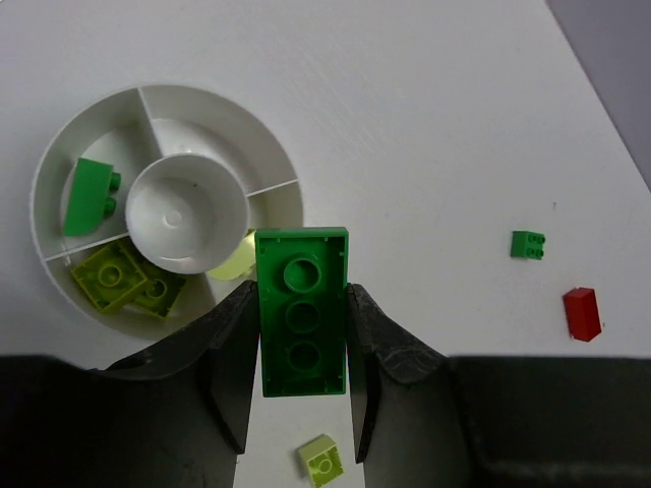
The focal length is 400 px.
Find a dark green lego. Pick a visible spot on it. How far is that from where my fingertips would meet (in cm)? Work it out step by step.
Where the fingertips would meet: at (303, 292), depth ≈ 14.9 cm
Dark green lego: at (301, 261), depth ≈ 14.1 cm
Forward = object depth - fingertip depth = 14.1 - 14.9 = -0.8 cm
Right of the fingertips ≈ 0.0 cm
Down from the fingertips ≈ -1.2 cm
Straight-line distance = √(forward² + right² + down²) = √((-0.8)² + 0.0² + (-1.2)²) = 1.4 cm
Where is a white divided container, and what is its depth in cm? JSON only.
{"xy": [140, 126], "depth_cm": 23.4}
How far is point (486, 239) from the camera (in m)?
0.458
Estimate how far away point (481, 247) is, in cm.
45.5
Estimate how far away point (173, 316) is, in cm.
26.5
